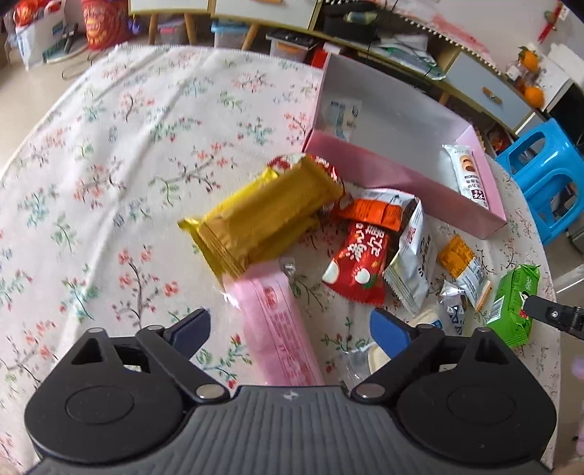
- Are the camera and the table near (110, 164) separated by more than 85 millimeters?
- Yes
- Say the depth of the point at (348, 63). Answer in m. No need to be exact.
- Approximately 0.30 meters.
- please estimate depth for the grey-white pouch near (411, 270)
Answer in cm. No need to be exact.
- Approximately 19 centimeters.
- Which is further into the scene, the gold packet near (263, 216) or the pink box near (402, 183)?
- Farther: the pink box
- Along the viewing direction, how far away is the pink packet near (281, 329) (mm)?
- Somewhere near 153 millimeters.
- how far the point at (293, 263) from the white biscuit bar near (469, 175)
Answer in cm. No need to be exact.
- 27 centimeters or so.
